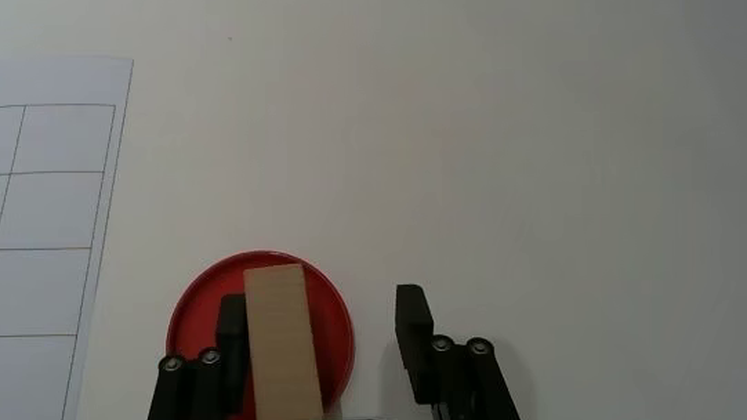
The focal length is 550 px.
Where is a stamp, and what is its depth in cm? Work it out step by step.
Pixel: (278, 343)
Edges: (250, 351), (312, 342)
Size in the image = sqrt((312 - 250)^2 + (351 - 342)^2) = 63 px
Actual size ≈ 1.9 cm
Distance from the camera = focal length * actual size / size in the image = 550 * 1.9 / 63 = 16.6 cm
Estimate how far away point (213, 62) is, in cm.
25.8
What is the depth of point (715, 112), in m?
0.247
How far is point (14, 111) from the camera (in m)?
0.247
